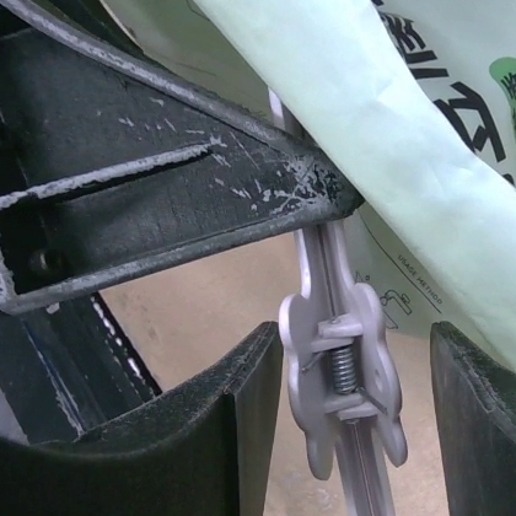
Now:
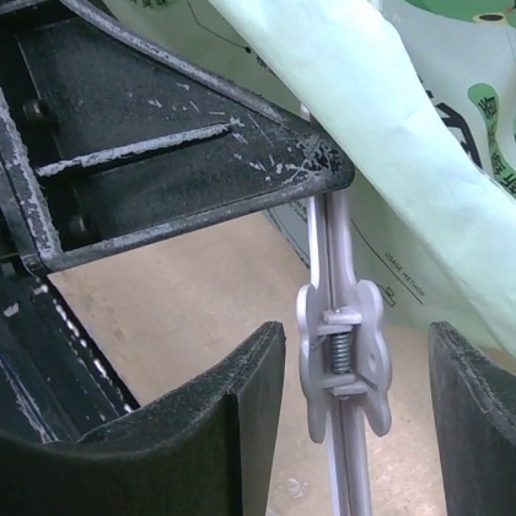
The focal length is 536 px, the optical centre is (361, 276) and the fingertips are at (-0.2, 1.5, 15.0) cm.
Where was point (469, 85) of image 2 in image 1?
[492, 60]
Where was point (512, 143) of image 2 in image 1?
out of view
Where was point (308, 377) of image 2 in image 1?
[300, 403]
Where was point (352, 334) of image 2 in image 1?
[354, 347]
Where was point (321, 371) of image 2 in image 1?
[321, 393]
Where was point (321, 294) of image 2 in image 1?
[315, 302]
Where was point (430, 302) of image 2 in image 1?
[447, 311]
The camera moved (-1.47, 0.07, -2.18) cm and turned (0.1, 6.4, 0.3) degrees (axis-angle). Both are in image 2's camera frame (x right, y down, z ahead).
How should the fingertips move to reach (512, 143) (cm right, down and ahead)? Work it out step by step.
Match in image 1: out of view, so can't triangulate
Depth by eye ≈ 19.4 cm
Right of the camera = (x - centre x) * depth / focal length = (512 - 361) * 19.4 / 536 = 5.5 cm
Down from the camera = (y - centre y) * depth / focal length = (143 - 276) * 19.4 / 536 = -4.8 cm
Offset = (right, down, depth) - fingertips = (5.5, -4.8, 19.4) - (-0.2, 1.5, 15.0) = (5.7, -6.3, 4.4) cm
Between the fingers? no
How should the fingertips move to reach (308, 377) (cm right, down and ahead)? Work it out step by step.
Match in image 1: (300, 403)
Lens distortion: small
Corrected for the turn = (300, 403) rotated by (-0.1, -6.4, -0.3) degrees = (239, 407)
Shift in x = 239 - 308 = -69 px
Pixels from centre = 239 - 361 = -122 px
Depth = (focal length * move right - pixels from centre * move ahead) / shift = (536 * (-1.47) - (-122) * (-2.18)) / (-69) = (-787.92 - 265.96) / (-69) = -1053.88 / (-69) = 15.3 cm
Right of the camera = (x - centre x) * depth / focal length = (308 - 361) * 15.3 / 536 = -1.5 cm
Down from the camera = (y - centre y) * depth / focal length = (377 - 276) * 15.3 / 536 = 2.9 cm
Offset = (right, down, depth) - fingertips = (-1.5, 2.9, 15.3) - (-0.2, 1.5, 15.0) = (-1.3, 1.4, 0.3) cm
Between the fingers? maybe
